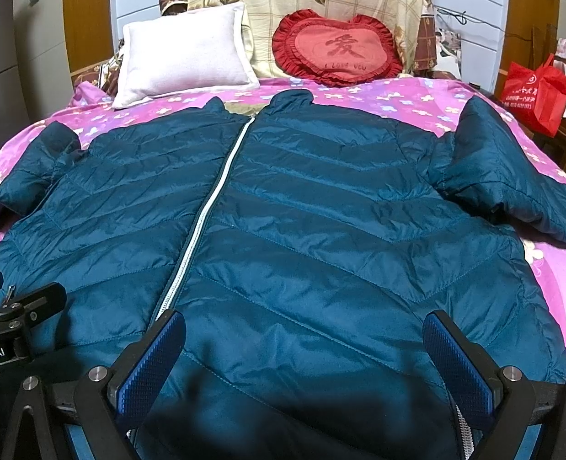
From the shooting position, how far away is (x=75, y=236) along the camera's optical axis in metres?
0.21

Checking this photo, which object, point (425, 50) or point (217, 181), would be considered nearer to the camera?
point (217, 181)

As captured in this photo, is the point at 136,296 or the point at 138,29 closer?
the point at 136,296

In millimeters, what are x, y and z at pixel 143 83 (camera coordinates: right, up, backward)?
(-400, 412, -650)

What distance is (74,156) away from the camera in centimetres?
31.1

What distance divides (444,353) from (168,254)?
187 mm

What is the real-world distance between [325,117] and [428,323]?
34.4cm

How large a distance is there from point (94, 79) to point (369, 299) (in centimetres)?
113.7

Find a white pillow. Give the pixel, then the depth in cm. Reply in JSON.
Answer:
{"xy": [184, 50], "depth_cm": 67.3}

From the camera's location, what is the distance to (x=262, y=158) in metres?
0.32

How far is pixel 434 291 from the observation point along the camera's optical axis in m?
0.17

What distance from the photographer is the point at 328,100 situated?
572mm

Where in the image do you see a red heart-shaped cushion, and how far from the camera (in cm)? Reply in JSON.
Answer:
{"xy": [337, 47], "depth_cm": 80.6}

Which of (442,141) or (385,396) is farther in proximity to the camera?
(442,141)

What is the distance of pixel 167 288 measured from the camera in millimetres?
176

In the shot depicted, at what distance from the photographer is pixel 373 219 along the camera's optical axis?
0.725ft

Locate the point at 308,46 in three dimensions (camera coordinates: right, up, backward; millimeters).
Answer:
(80, 629, -821)

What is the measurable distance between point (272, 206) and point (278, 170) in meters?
0.08

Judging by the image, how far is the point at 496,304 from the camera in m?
0.14

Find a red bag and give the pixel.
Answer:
(536,93)
